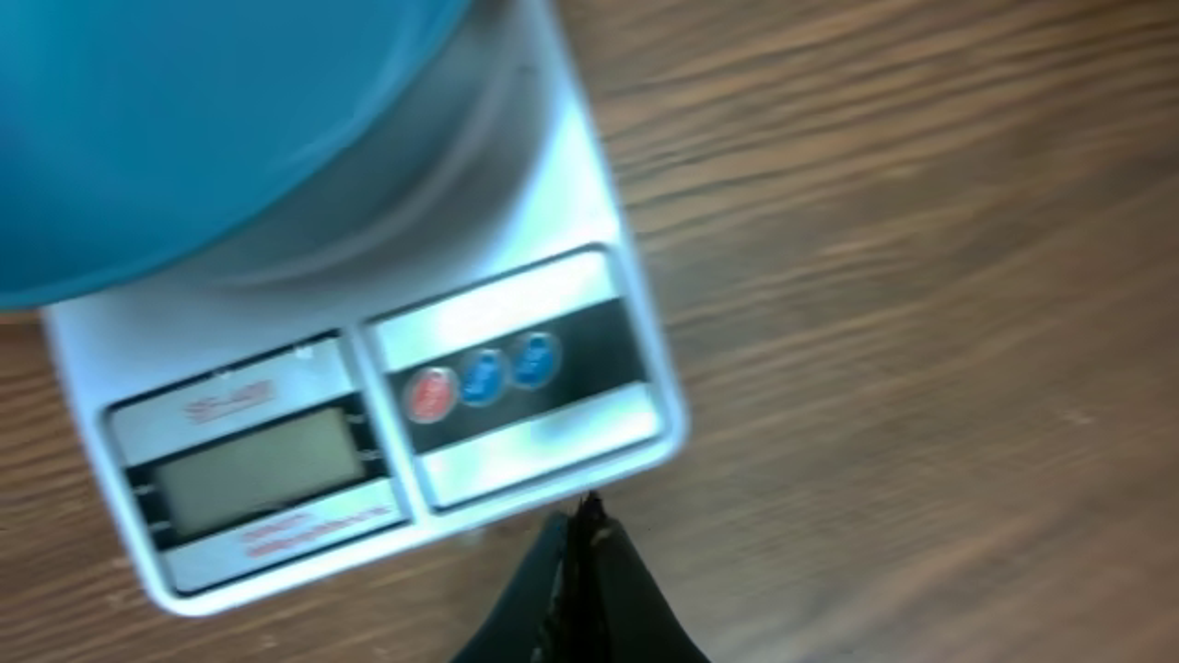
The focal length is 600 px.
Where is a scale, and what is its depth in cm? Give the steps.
Pixel: (334, 406)
Opposite edges: (72, 408), (623, 219)
Span in pixels = sqrt((623 - 72)^2 + (408 - 219)^2) = 583 px
True span ≈ 15.2 cm
Distance from the camera = focal length * true span / span in pixels = 600 * 15.2 / 583 = 15.6 cm
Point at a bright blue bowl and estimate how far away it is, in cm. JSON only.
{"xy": [186, 102], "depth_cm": 14.6}
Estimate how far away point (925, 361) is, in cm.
17.8
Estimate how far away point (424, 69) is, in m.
0.078
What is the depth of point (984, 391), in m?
0.177
